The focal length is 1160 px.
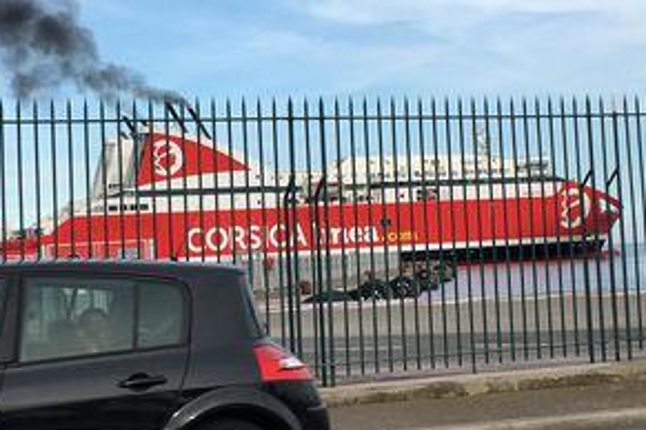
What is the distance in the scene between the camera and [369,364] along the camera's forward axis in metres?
14.9

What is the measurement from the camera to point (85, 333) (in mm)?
5664

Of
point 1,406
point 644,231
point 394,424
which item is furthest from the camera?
point 644,231

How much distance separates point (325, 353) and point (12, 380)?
6.19 m

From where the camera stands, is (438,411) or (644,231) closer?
(438,411)

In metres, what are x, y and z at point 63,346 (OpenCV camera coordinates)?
(-1.26, 0.64, 5.58)

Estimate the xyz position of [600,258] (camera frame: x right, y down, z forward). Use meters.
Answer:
(3.13, 0.49, 13.30)

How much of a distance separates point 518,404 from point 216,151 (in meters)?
4.02

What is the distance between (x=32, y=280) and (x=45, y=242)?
11.0m

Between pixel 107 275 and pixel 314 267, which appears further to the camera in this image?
pixel 314 267

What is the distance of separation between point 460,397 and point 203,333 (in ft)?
18.4

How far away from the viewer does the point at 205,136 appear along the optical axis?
39.4 ft

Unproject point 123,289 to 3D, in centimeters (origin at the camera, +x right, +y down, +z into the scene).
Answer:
(-102, 38, 584)

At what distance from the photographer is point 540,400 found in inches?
426

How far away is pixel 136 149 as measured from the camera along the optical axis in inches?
446

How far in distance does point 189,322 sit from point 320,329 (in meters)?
5.30

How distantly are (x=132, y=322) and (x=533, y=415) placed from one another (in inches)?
204

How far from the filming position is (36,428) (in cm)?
530

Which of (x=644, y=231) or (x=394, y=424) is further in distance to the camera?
(x=644, y=231)

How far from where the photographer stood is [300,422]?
5.93 metres

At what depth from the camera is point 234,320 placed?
6.03 meters

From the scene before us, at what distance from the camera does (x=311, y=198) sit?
11.1 m

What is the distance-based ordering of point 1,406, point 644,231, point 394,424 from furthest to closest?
point 644,231
point 394,424
point 1,406
